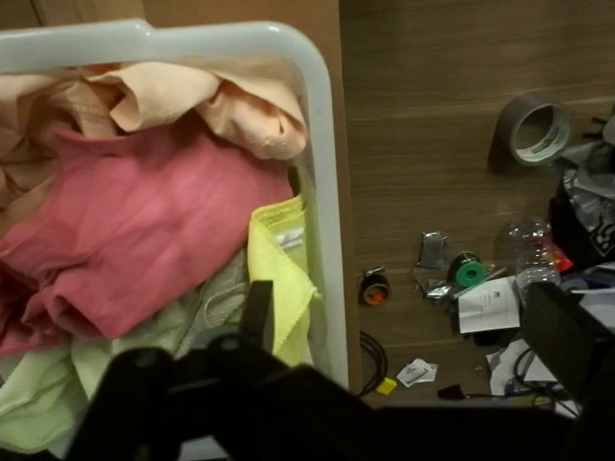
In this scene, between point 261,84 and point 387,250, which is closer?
point 261,84

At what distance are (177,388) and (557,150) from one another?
67.4cm

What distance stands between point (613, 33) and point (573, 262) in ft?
1.131

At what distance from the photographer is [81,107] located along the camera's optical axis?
0.891 ft

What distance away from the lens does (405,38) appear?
1.941 ft

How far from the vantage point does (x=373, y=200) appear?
2.326 ft

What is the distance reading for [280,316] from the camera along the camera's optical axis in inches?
12.06

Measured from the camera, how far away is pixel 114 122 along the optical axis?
0.281 metres

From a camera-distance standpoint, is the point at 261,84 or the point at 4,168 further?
the point at 4,168

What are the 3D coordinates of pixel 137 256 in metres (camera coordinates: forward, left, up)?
(0.295, 0.106, -0.016)

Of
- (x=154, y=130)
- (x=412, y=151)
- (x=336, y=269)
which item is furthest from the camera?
(x=412, y=151)

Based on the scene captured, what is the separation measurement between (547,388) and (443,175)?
1.823ft

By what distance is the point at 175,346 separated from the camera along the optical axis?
0.367m

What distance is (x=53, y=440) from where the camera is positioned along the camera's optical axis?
37.8 cm

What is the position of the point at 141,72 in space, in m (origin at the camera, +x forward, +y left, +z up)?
(0.239, 0.084, 0.080)

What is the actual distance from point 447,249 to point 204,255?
54.1 cm

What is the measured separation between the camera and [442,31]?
58.9 cm

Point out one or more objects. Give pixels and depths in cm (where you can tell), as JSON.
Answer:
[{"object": "yellow cloth", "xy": [278, 272]}, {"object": "table", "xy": [426, 58], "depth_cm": 60.5}, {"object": "pink cloth", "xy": [150, 218], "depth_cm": 29.4}]
